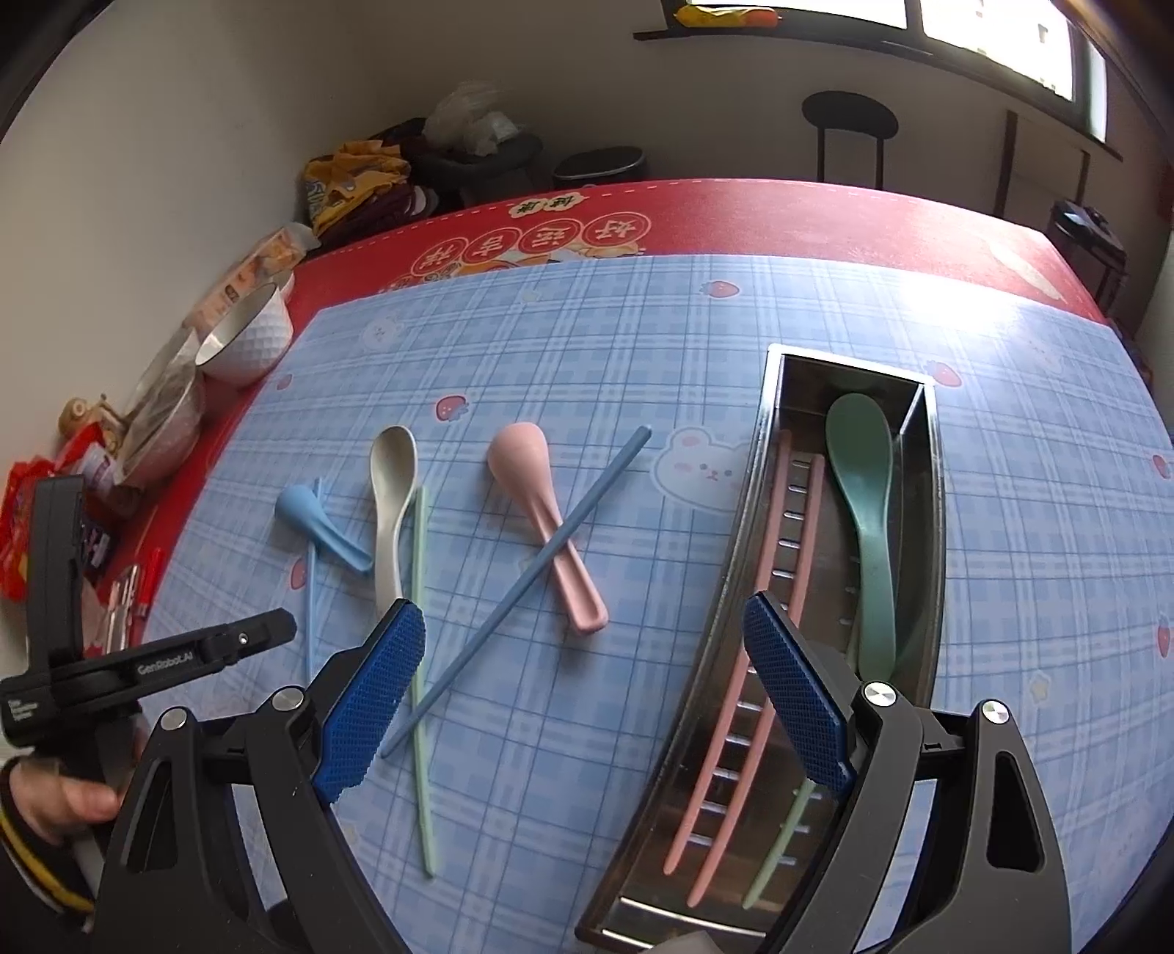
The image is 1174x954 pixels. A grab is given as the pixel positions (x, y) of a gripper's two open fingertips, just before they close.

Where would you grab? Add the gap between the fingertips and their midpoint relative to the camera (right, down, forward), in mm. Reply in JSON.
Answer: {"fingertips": [[515, 563], [619, 655]], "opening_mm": 73, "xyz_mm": [-8, 57, 211]}

